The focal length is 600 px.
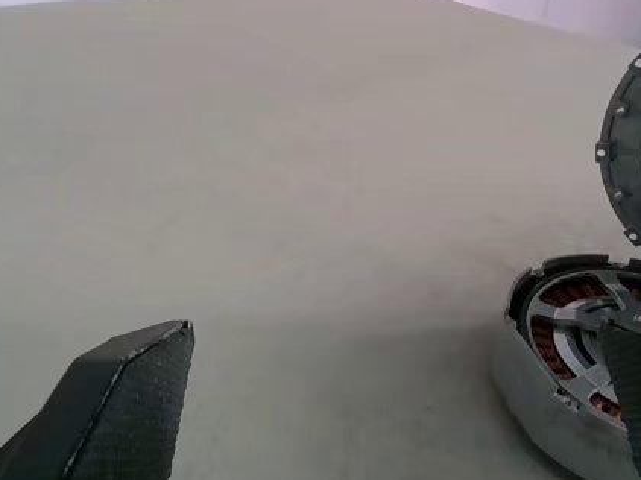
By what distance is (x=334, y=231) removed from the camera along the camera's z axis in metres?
0.281

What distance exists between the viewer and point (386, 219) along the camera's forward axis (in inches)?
11.55

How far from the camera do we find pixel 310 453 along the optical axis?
0.562ft

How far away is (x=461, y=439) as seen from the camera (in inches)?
6.99

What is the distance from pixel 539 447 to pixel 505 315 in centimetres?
4.1

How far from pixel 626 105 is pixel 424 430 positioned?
11.5cm

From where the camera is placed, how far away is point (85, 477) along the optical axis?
62 mm

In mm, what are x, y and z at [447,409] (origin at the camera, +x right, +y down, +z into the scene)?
(41, 54, 188)

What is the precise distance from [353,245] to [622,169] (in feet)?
0.387

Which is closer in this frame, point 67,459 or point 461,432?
point 67,459

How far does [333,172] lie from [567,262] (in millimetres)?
164

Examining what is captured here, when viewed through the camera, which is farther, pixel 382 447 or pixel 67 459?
pixel 382 447

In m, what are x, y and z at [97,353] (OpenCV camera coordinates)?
(-0.030, 0.015, 0.079)

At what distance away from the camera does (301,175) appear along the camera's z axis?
13.00 inches

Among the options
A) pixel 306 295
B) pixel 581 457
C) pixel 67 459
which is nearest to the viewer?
pixel 67 459

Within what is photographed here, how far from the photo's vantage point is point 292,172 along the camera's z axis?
333 mm

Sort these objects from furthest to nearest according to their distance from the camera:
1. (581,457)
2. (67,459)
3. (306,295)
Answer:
1. (306,295)
2. (581,457)
3. (67,459)

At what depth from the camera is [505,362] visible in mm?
185

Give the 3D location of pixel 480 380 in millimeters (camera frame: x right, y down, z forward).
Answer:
(54, 48, 199)

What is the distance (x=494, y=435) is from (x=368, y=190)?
166 millimetres

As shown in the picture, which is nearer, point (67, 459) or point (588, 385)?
point (67, 459)

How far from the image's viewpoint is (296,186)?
31.9 cm

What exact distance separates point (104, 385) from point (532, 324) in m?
0.145
